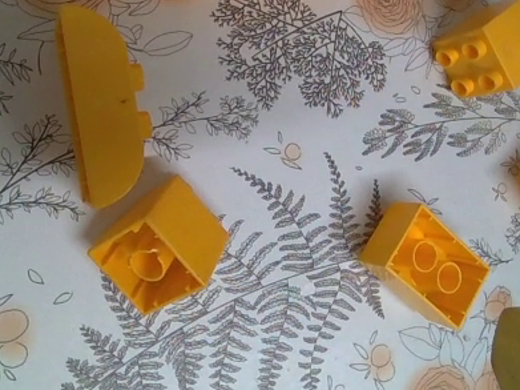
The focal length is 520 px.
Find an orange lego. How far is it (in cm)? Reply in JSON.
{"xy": [414, 253], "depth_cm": 21.3}
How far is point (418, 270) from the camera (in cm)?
21.4
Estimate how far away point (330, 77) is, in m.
0.228
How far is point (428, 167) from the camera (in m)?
0.245
